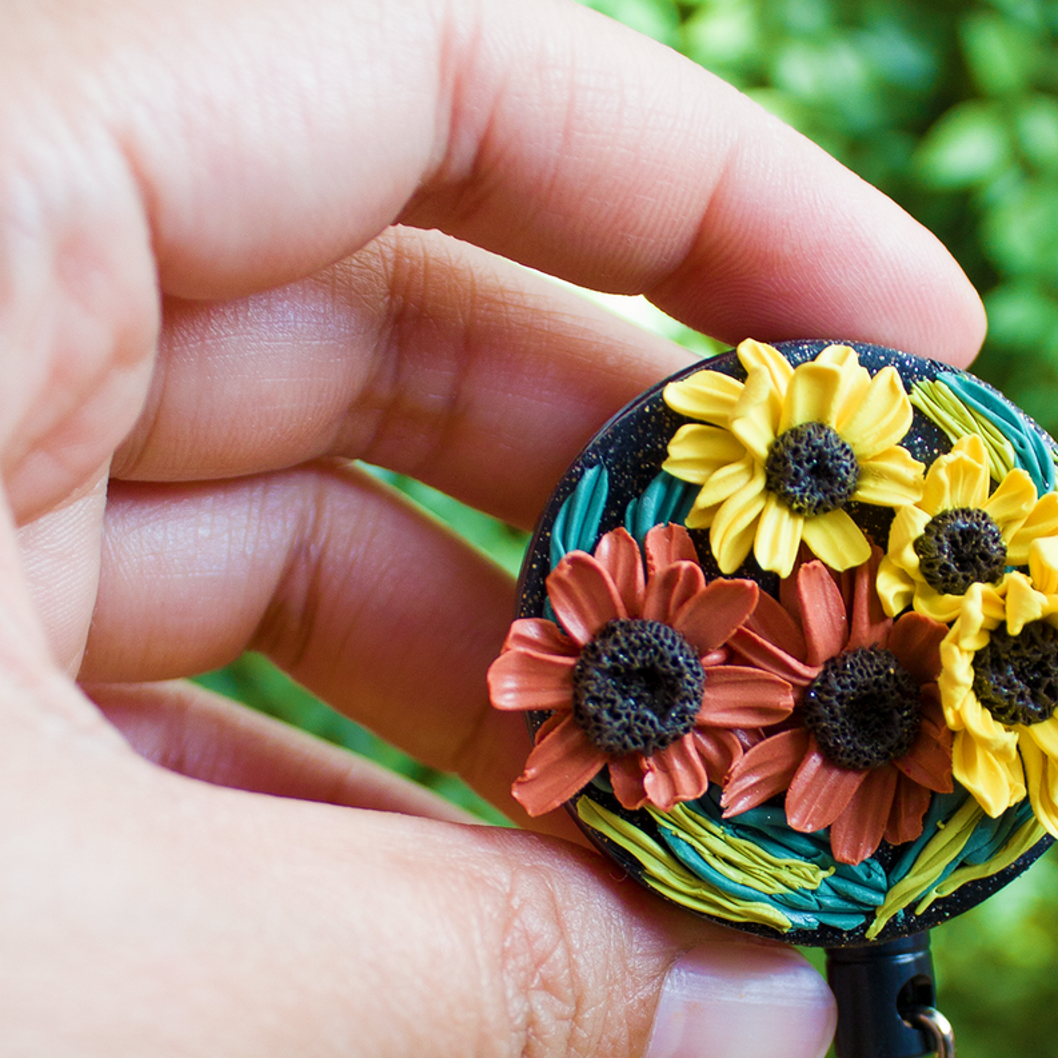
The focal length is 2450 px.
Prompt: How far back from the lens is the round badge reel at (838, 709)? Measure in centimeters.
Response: 15.7 centimeters

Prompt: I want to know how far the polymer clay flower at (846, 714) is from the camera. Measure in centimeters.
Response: 15.7 centimeters

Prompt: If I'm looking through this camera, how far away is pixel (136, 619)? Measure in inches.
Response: 7.6 inches

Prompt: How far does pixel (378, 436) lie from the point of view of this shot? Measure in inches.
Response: 7.8 inches

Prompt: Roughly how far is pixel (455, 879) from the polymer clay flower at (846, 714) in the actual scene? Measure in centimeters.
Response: 2.7 centimeters

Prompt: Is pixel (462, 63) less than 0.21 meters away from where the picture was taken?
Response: Yes

